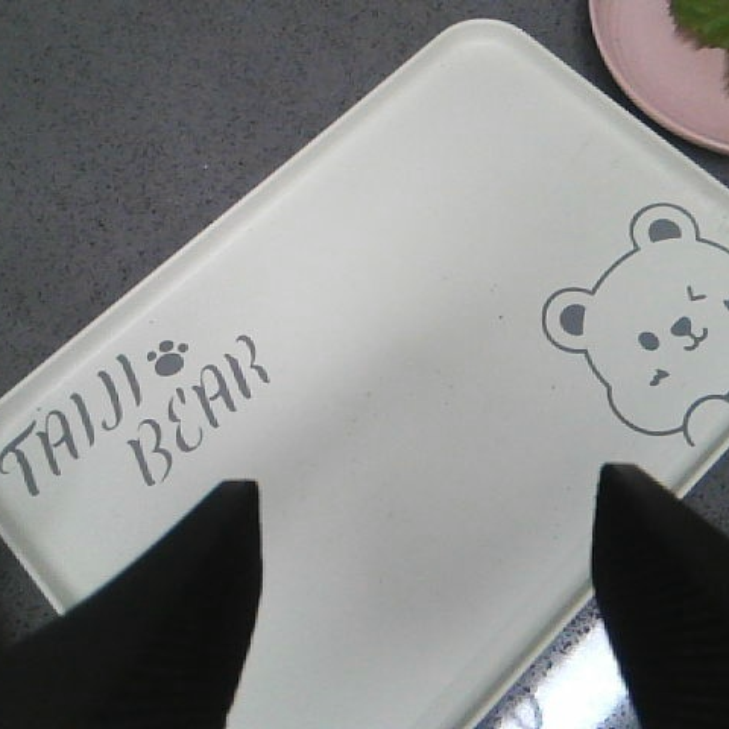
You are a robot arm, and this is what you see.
Which is farther from the gripper's fingertips, the pink plate at [675, 79] or the winking bear drawing?
[A] the winking bear drawing
[B] the pink plate
Answer:
B
Given the tray at [486, 296], is the pink plate at [675, 79] down or up from it in the picture?
[A] up
[B] down
Answer:
A
I need the pink plate at [675, 79] at the tray at [486, 296]. Do I move it left or right in the picture?
[A] right
[B] left
Answer:
B
